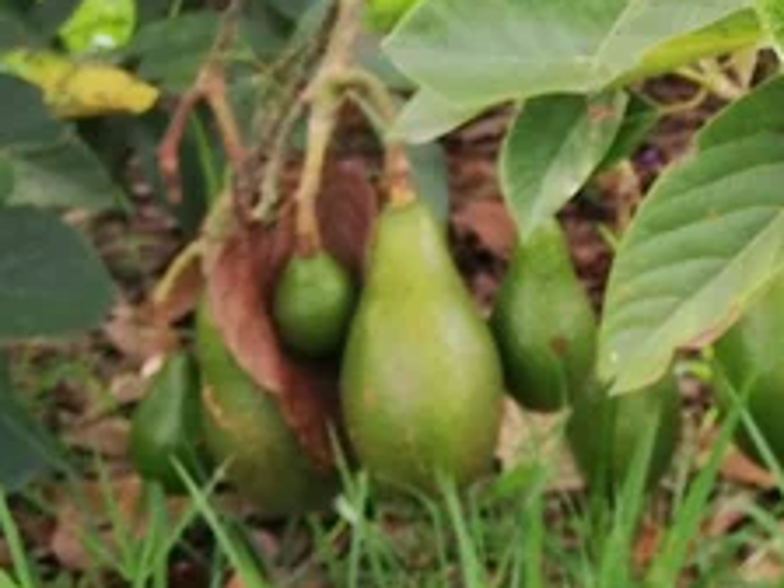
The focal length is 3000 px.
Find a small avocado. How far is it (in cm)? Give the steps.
Position in the image: (418, 362)
Edge pixels: (404, 201), (432, 488)
Size in the image = sqrt((432 - 404)^2 + (488 - 201)^2) = 288 px
Physical size ≈ 11.4 cm
Distance from the camera = focal length * physical size / size in the image = 3000 * 11.4 / 288 = 118.8 cm
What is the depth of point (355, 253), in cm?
124.7
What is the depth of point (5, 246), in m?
1.301
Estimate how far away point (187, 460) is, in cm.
133.1
